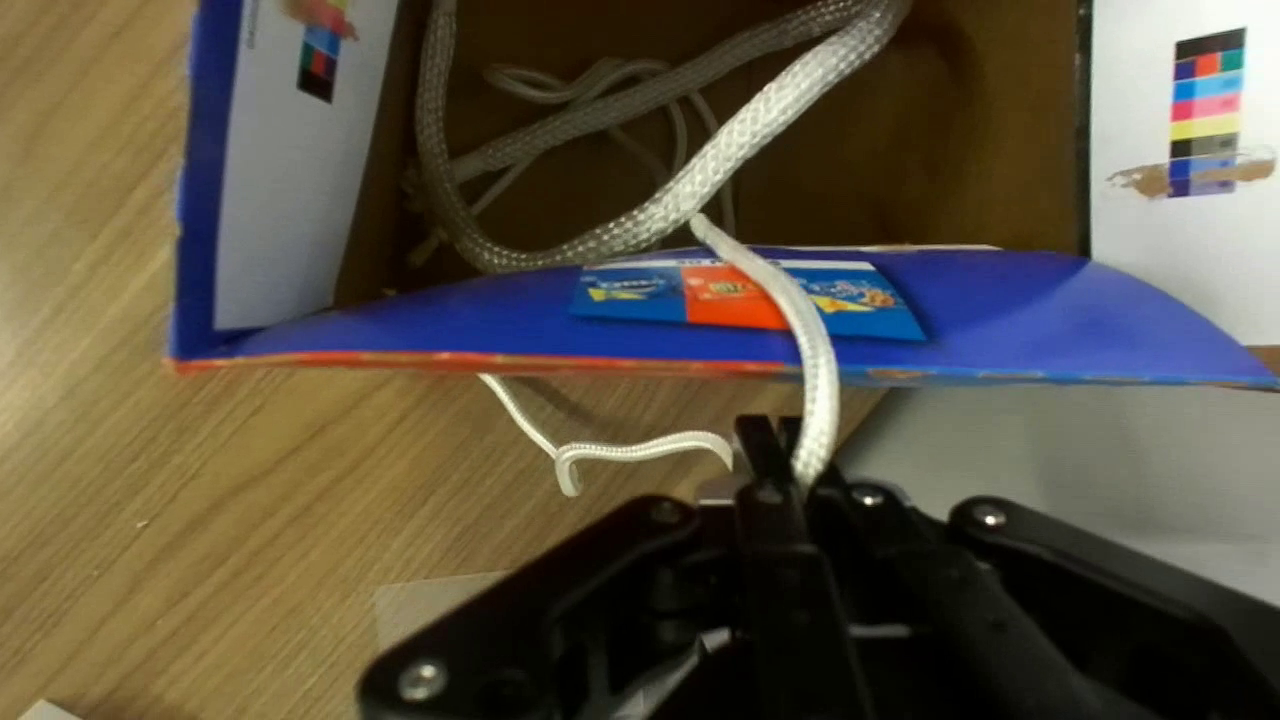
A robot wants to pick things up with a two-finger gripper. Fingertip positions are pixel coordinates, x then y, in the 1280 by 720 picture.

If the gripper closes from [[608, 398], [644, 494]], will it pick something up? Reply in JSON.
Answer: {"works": true}

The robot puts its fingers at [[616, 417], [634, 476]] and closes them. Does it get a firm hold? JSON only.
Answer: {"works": true}

